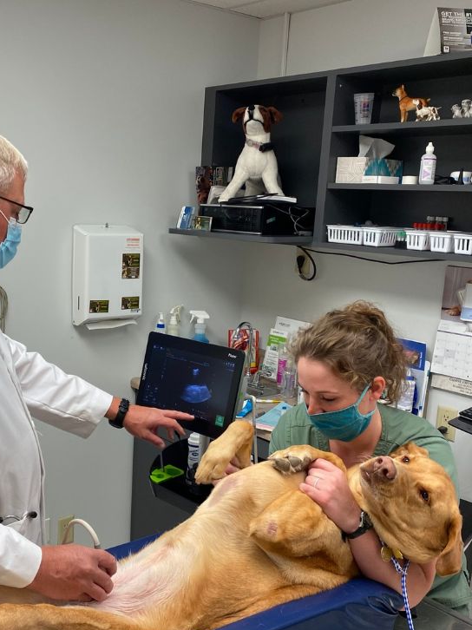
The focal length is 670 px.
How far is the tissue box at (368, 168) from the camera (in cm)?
234.0
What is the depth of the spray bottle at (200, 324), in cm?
293.9
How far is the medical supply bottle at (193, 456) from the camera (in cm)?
217.0
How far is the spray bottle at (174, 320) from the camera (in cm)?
288.9
